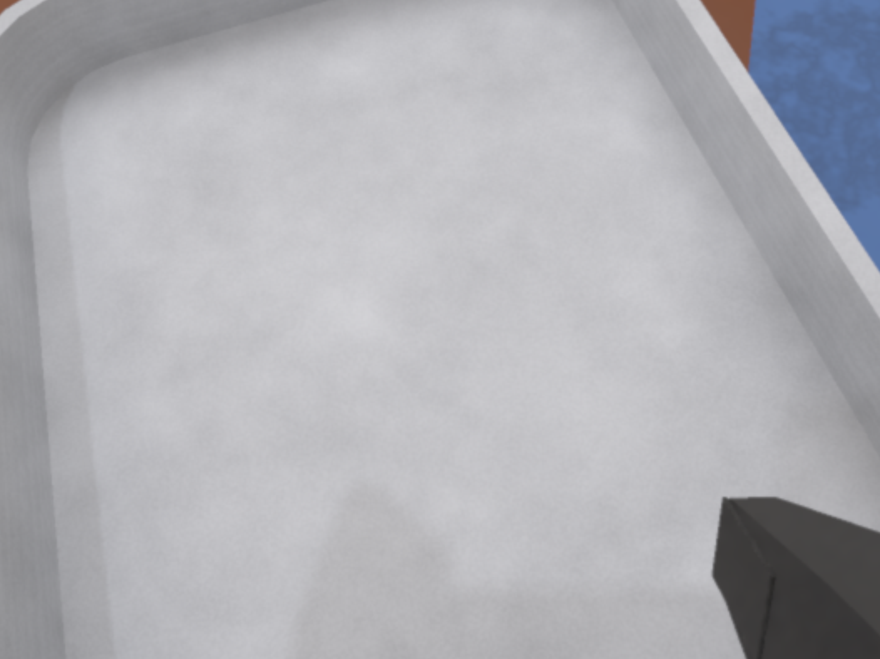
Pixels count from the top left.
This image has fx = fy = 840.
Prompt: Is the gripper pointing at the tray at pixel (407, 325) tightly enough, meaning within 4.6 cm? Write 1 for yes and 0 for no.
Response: 1

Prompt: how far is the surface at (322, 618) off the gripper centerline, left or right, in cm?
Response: 1.1 cm left.

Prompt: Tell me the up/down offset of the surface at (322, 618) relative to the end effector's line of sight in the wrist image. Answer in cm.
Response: 7.2 cm down.

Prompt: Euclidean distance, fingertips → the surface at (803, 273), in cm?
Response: 15.3 cm.

